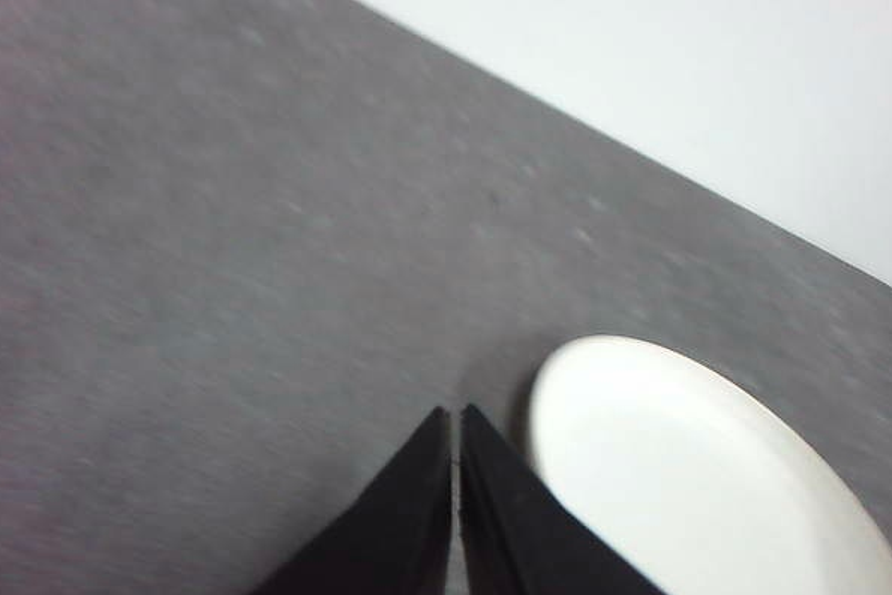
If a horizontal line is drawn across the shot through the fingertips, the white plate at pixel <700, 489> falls below it.
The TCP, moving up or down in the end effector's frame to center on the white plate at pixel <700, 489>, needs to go 0.152 metres down.
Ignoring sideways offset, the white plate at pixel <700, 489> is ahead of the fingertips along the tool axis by 0.173 metres.
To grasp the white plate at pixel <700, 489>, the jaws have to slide right.
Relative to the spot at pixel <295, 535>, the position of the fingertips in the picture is higher.
